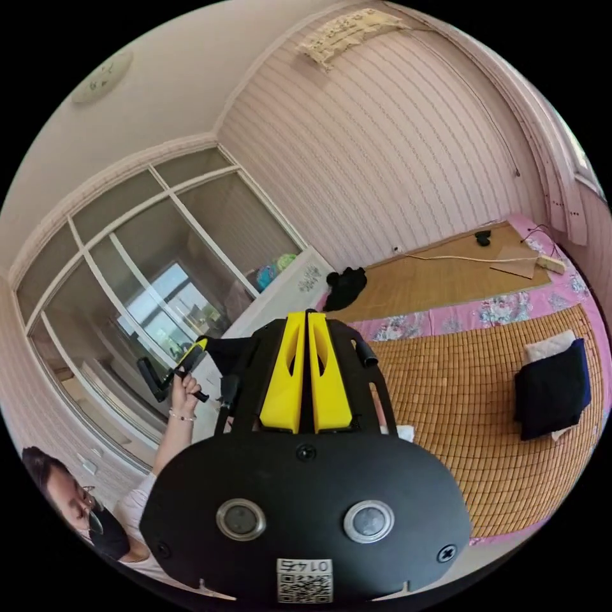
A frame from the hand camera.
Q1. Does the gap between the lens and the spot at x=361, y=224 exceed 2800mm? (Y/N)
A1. N

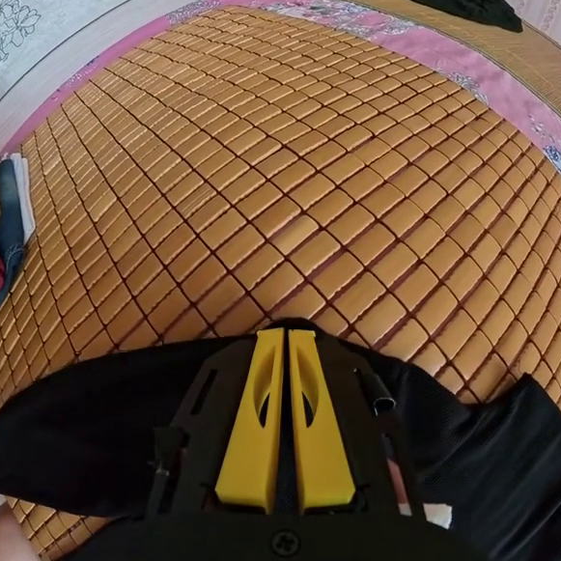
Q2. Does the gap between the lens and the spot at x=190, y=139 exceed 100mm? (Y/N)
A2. Y

